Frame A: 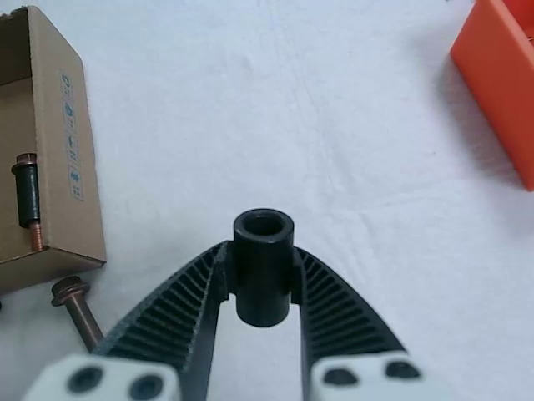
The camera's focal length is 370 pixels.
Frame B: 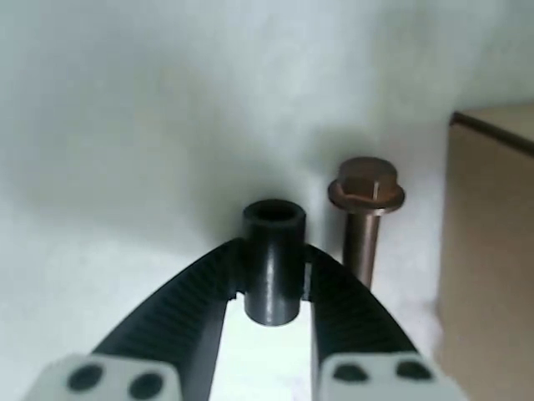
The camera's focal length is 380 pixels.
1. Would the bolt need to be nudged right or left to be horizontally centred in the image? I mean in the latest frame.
Left
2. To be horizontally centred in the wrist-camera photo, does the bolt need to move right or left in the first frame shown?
Right
